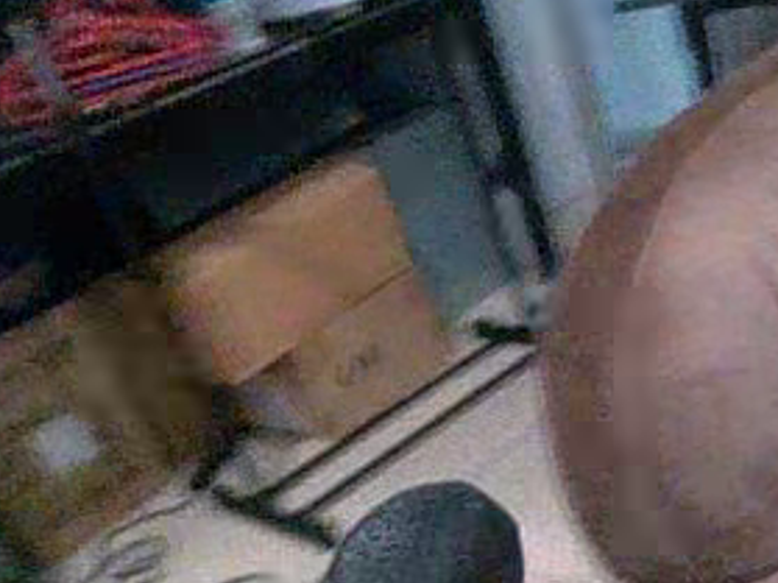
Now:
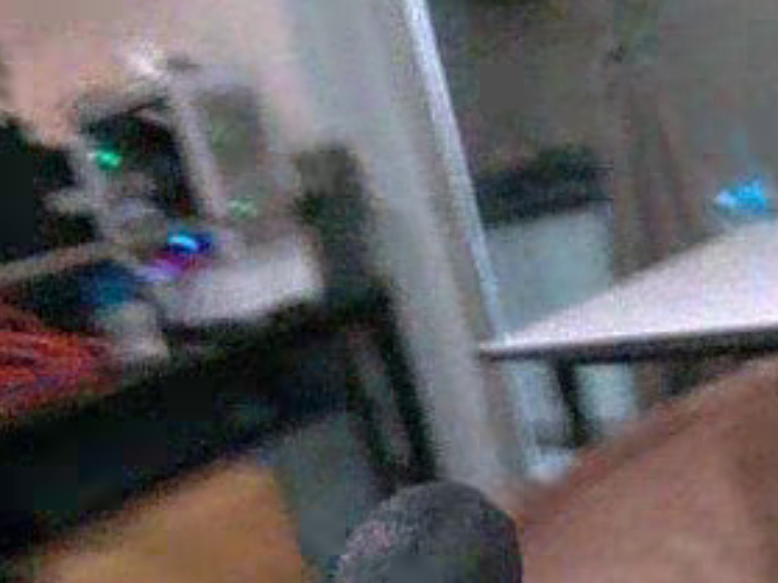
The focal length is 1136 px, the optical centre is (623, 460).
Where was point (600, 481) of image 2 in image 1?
[757, 92]
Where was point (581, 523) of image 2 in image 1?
[745, 127]
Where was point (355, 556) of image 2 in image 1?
on the gripper
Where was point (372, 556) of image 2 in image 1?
on the gripper
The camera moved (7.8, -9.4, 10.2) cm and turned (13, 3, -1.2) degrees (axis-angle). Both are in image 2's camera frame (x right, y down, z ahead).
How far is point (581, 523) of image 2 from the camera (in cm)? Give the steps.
In image 1: (745, 127)
Lens distortion: small
With the camera's turn undone = (745, 127) rotated by (-13, -3, 1.2) degrees = (685, 396)
Parallax in y = 396 − 523 = -127 px
Pixels from centre = 396 − 460 = -64 px
Depth = (focal length × move down − pixels from centre × move ahead) ÷ parallax = (1136 × (-9.4) − (-64) × 10.2) ÷ (-127) = (-10678.4 − (-652.8)) ÷ (-127) = -10025.6 ÷ (-127) = 78.9 cm
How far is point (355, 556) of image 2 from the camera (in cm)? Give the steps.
In image 1: it moves with the camera, so can't triangulate
Depth ≈ 8.0 cm
